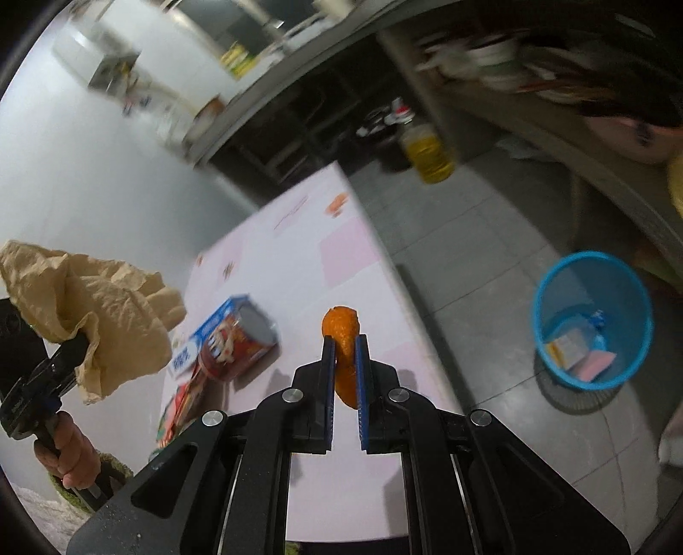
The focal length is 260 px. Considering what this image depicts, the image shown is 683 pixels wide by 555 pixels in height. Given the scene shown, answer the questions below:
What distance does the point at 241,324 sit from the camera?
26.4 centimetres

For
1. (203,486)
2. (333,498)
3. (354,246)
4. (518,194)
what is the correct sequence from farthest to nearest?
(518,194) → (354,246) → (333,498) → (203,486)

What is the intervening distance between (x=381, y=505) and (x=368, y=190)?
49.76 inches

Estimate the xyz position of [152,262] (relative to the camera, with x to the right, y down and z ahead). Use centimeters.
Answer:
(-59.2, -6.8, 62.4)

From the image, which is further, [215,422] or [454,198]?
[454,198]

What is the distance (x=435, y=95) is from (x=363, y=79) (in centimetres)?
53.8

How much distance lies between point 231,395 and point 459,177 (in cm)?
102.5

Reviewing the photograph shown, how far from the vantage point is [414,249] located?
34.38 inches

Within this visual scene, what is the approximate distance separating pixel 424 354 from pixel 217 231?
3.434ft

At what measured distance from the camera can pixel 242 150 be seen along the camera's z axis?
1.32 m

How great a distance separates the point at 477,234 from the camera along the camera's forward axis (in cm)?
74.4

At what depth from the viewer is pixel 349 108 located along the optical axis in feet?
3.73

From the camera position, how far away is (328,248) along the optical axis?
0.32 meters

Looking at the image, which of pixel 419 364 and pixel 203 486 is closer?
pixel 203 486

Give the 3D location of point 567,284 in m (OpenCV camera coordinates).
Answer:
(0.412, -0.001, 0.374)

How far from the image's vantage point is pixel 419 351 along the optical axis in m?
0.18

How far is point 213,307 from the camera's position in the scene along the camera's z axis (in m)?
0.44
